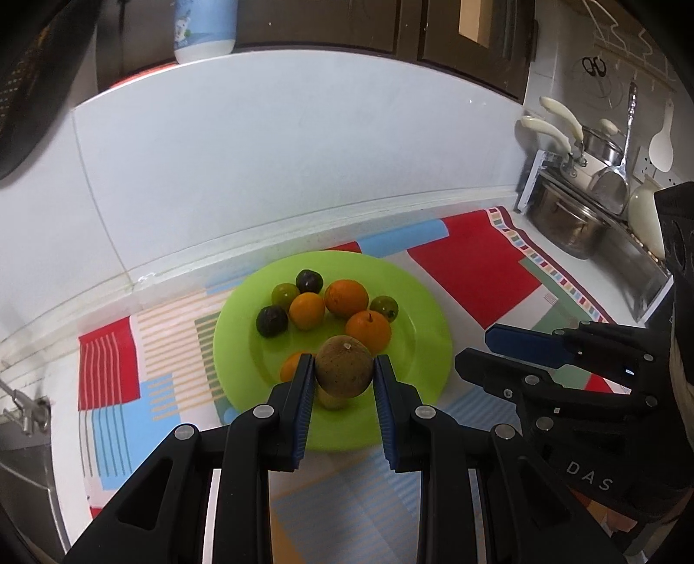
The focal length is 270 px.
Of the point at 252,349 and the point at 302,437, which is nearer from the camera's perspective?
the point at 302,437

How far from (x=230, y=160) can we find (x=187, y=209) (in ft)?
0.209

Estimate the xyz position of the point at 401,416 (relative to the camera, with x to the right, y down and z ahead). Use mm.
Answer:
(18, 38, 76)

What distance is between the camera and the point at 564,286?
33.3cm

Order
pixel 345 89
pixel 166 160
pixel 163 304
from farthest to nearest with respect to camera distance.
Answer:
pixel 163 304, pixel 345 89, pixel 166 160

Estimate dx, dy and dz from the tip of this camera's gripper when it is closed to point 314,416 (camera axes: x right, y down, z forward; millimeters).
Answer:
(-22, 58, 57)

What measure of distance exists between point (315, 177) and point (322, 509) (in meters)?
0.308

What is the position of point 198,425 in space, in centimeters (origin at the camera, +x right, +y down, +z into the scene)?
(-12.2, 11.0, 18.0)

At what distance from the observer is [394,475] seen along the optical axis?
6.51 inches

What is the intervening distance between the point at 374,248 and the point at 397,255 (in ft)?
0.110

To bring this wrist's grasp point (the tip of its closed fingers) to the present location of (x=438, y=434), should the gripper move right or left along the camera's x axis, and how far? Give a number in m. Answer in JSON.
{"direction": "right", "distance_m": 0.027}

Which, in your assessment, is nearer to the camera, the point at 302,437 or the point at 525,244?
the point at 302,437

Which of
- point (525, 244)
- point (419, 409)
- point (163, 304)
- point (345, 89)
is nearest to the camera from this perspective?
point (419, 409)

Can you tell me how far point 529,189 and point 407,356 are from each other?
502 mm

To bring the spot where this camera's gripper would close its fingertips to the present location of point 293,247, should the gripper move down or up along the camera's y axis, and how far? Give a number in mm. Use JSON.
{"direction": "up", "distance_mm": 88}

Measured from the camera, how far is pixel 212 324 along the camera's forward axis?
9.85 inches

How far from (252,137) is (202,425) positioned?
258mm

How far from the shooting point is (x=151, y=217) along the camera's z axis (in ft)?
0.658

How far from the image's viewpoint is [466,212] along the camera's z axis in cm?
41.6

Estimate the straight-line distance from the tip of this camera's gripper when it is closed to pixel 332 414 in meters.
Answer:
0.083

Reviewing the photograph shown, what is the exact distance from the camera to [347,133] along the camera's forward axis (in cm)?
24.8

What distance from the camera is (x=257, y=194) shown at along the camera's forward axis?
0.820 feet

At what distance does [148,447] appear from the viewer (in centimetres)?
15.5

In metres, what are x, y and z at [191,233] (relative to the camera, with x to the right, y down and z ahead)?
(-0.157, -0.063, 0.237)

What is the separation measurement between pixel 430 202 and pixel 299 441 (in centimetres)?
38.5

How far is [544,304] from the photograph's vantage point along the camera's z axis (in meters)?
0.301

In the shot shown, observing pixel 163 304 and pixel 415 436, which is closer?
pixel 415 436
